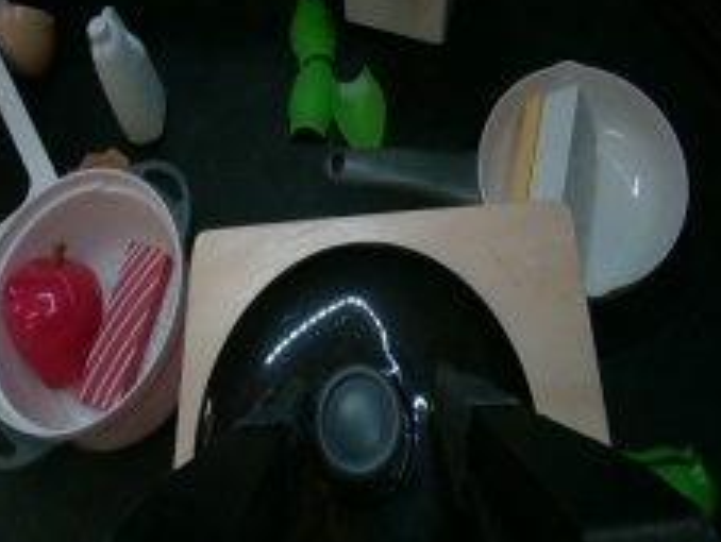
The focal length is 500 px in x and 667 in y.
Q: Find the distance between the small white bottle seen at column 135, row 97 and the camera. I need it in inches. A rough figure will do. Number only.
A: 13
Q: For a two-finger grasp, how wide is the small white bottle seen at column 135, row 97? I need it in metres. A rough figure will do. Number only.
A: 0.03
